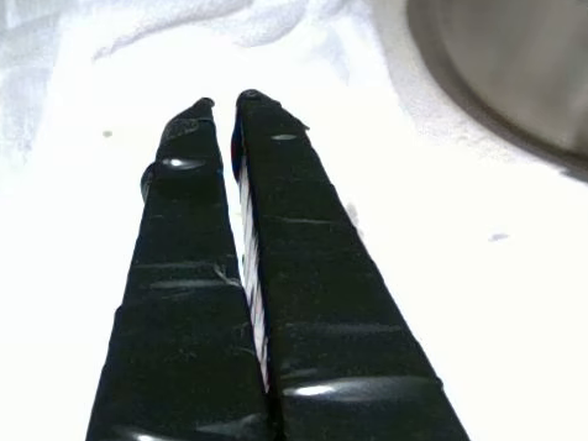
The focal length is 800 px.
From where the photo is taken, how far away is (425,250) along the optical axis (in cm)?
43.2

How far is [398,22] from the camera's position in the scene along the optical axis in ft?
1.893

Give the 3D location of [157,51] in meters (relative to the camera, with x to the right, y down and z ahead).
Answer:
(-0.089, -0.110, 0.507)

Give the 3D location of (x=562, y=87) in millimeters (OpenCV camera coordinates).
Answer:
(146, -75, 461)

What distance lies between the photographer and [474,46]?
1.614 ft

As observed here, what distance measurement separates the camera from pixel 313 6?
0.562 metres

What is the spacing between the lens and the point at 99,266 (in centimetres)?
38.8

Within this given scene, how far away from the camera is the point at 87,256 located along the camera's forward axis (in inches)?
15.38

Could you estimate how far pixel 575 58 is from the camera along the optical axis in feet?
1.465

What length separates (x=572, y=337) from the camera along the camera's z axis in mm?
415

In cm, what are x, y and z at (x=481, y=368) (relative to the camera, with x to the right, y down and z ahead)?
(8.5, 6.8, 39.3)

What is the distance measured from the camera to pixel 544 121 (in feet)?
1.587
